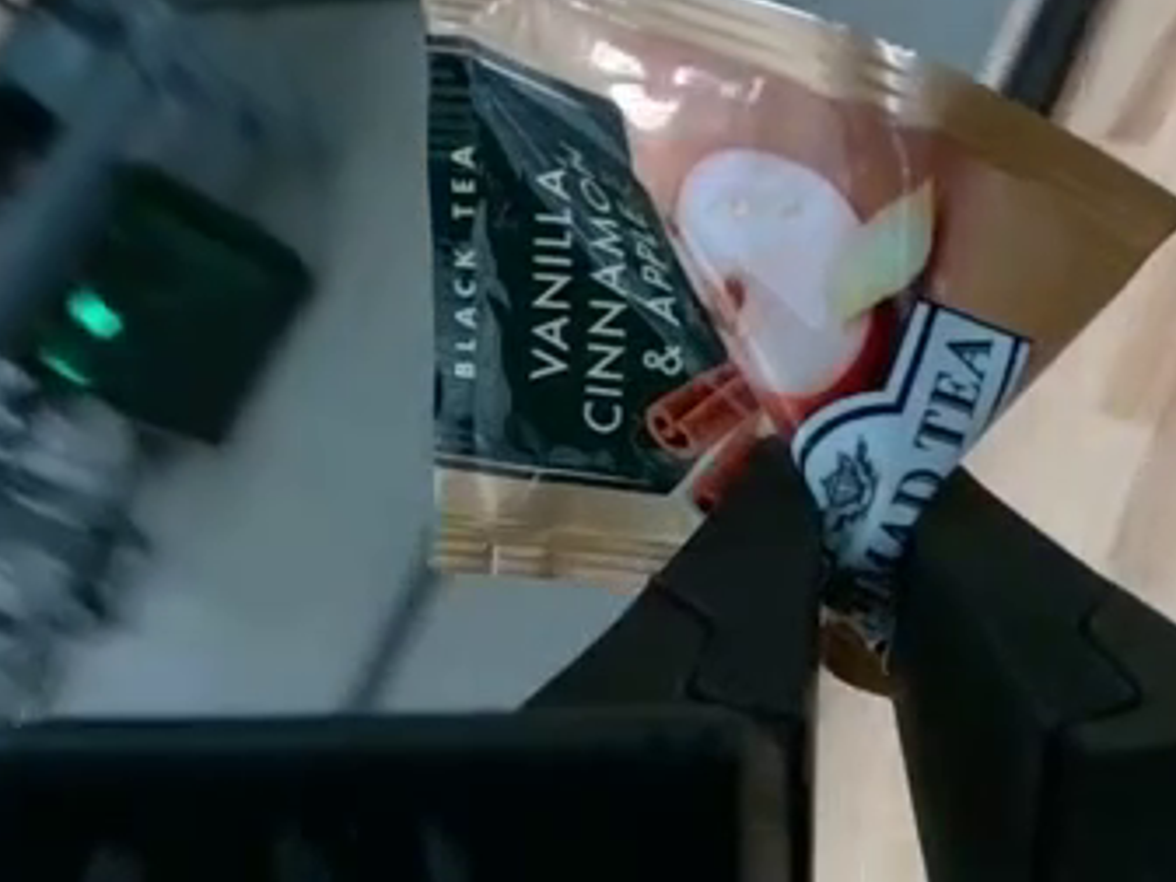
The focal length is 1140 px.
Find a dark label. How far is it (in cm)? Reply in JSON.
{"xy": [575, 327], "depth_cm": 10.9}
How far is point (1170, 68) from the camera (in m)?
0.471
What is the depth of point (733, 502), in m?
0.092
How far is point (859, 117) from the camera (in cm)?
9.6
